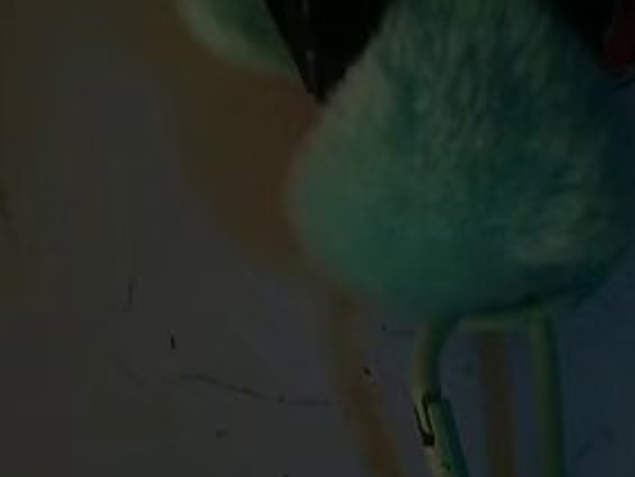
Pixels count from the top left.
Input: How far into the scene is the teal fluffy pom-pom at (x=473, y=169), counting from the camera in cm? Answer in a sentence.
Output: The distance from the camera to the teal fluffy pom-pom at (x=473, y=169) is 8.0 centimetres.
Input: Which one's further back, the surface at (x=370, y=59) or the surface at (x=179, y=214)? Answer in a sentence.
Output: Of the surface at (x=370, y=59) and the surface at (x=179, y=214), the one with the larger depth is the surface at (x=179, y=214).
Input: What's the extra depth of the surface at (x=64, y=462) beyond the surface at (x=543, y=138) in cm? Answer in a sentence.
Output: The front-to-back separation from the surface at (x=543, y=138) back to the surface at (x=64, y=462) is 3.5 centimetres.
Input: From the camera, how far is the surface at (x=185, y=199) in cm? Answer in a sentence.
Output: Along the camera's viewing axis, the surface at (x=185, y=199) is 11.5 centimetres out.
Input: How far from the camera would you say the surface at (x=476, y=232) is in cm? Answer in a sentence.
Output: The distance from the camera to the surface at (x=476, y=232) is 8.2 centimetres.
